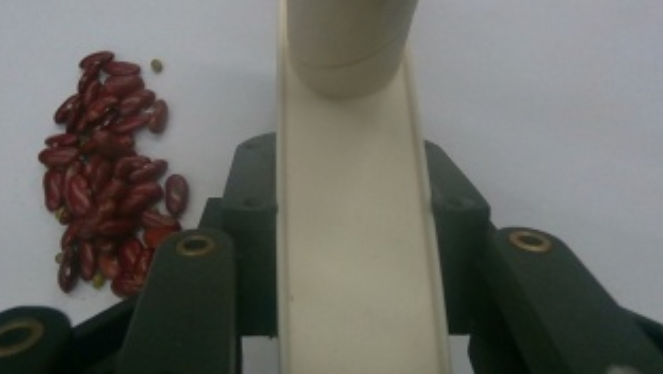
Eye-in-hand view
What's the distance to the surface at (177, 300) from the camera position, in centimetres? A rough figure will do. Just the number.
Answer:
6
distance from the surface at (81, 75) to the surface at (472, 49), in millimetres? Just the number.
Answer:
174
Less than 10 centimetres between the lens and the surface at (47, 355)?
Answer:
Yes.
